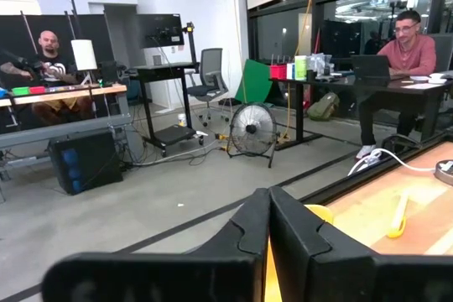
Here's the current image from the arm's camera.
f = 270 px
The yellow marker near (x=398, y=221) - up or down from the gripper axis in the wrist image?
=> down
Determine the axial distance between the fingertips and the yellow marker near (x=398, y=221). [centimetres]
=> 22.9 centimeters
Is the yellow marker near (x=398, y=221) left or right of the robot hand?
=> right
